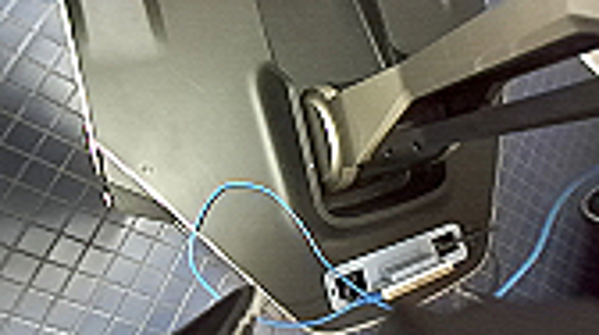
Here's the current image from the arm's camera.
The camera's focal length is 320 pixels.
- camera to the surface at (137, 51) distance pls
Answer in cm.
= 37.3
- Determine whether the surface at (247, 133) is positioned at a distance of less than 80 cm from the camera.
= yes
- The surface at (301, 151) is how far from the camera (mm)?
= 380
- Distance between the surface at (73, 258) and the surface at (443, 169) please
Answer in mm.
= 661
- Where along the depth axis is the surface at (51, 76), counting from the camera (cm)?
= 59.3
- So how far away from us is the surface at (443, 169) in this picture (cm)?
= 44.4
